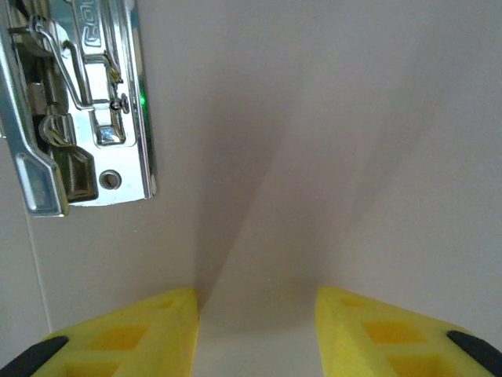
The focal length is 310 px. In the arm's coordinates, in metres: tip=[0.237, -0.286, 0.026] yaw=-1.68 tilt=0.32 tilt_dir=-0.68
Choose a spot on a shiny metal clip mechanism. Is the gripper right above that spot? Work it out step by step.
Shiny metal clip mechanism: at (75, 126)
Going straight down, the gripper lands at: (250, 286)
Error right in the picture: about -0.048 m
Error up in the picture: about 0.054 m
Picture right, in the arm's axes = (cos(yaw), sin(yaw)) = (cos(-1.68), sin(-1.68)) = (-0.109, -0.994)
Picture up, in the arm's axes = (-sin(yaw), cos(yaw)) = (0.994, -0.109)
Move = error right * picture right + error up * picture up = -0.048 * (-0.109, -0.994) + 0.054 * (0.994, -0.109) = (0.059, 0.042) m
New position = tip + move = (0.237, -0.286) + (0.059, 0.042) = (0.296, -0.244) m
Distance to move = sqrt(0.059^2 + 0.042^2) = 0.072 m
Lined up (within 0.02 m)? 0.072 >= 0.02, so no
